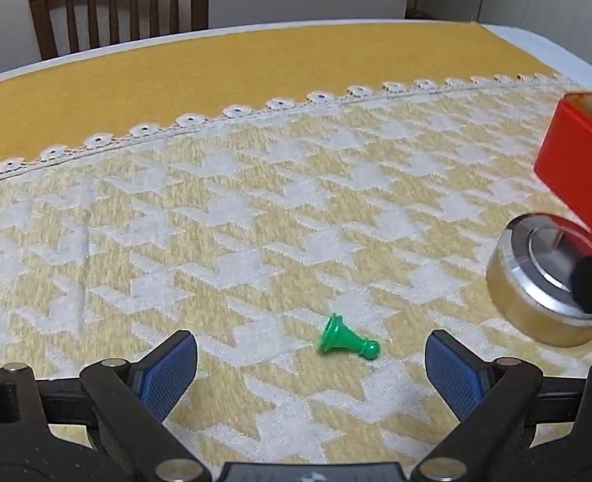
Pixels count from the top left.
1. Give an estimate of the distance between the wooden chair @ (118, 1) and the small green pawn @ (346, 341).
101.3 cm
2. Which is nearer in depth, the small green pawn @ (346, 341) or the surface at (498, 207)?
the small green pawn @ (346, 341)
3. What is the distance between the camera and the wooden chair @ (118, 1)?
88.2 cm
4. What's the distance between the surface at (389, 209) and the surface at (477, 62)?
29.0 cm
